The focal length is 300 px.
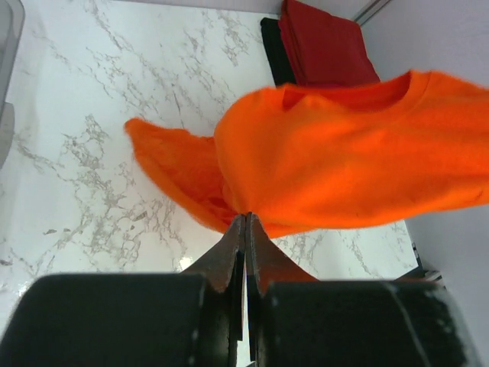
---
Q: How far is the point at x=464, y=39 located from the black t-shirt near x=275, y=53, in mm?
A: I'd say 414 millimeters.
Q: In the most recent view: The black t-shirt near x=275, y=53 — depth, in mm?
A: Maybe 675 millimeters.
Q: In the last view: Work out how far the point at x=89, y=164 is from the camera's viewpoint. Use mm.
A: Roughly 474 millimeters.
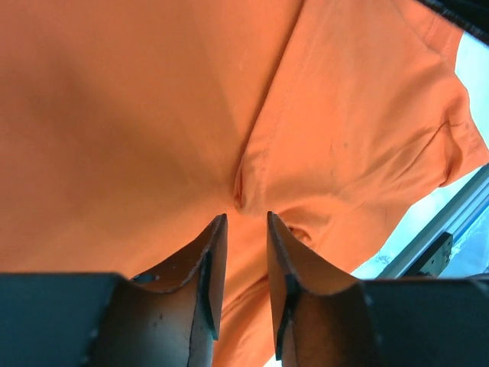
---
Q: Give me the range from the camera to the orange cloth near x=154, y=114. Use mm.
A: About 133 millimeters from the camera.
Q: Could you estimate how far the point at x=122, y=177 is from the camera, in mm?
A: Close to 135 millimeters.
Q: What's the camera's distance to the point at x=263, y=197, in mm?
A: About 182 millimeters from the camera.
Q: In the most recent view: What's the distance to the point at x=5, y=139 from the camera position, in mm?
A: It's 106 millimeters away.
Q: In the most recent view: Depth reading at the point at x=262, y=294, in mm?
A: Estimated at 205 millimeters.
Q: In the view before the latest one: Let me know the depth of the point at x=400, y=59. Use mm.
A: It's 775 millimeters away.
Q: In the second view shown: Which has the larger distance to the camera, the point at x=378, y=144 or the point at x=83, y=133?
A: The point at x=378, y=144, by depth.
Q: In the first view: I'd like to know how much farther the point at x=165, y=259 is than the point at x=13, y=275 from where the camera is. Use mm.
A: Approximately 93 millimeters.
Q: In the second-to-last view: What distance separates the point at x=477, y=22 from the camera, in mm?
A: 627 millimeters.
